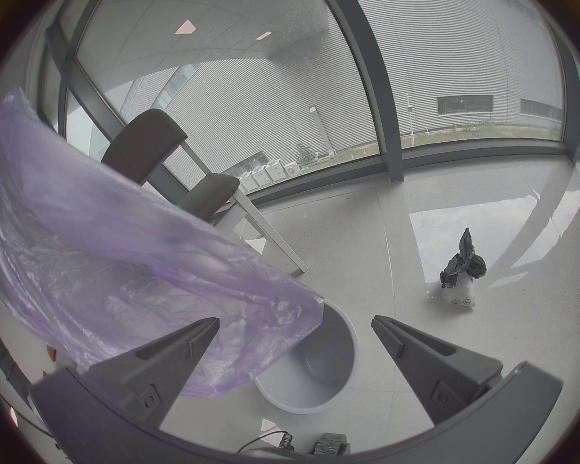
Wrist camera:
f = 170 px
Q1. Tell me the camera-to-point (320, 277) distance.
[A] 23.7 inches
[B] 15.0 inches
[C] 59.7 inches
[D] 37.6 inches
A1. [A] 23.7 inches

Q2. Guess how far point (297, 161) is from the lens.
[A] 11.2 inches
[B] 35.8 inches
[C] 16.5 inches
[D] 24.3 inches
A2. [B] 35.8 inches

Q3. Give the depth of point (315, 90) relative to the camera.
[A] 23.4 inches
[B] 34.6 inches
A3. [A] 23.4 inches

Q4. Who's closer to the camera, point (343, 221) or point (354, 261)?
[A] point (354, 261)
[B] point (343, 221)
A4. [A] point (354, 261)

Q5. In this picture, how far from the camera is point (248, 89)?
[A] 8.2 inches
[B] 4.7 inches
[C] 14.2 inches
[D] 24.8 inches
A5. [D] 24.8 inches

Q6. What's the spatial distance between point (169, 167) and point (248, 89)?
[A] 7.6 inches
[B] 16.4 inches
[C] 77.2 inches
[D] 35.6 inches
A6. [D] 35.6 inches

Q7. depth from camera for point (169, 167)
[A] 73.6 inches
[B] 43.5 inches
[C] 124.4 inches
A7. [B] 43.5 inches

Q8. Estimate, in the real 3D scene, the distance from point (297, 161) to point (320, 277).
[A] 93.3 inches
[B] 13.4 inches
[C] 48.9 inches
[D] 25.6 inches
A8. [D] 25.6 inches

